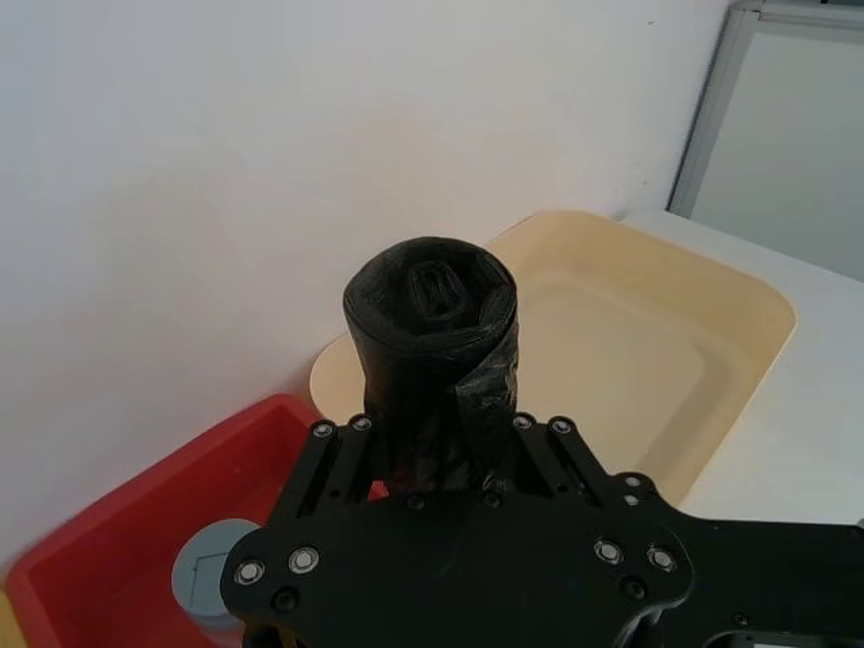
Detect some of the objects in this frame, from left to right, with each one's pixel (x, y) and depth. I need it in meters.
red plastic bin: [101, 579], 0.317 m
grey lidded container: [197, 567], 0.267 m
beige plastic tray: [655, 347], 0.504 m
whiteboard: [775, 154], 0.623 m

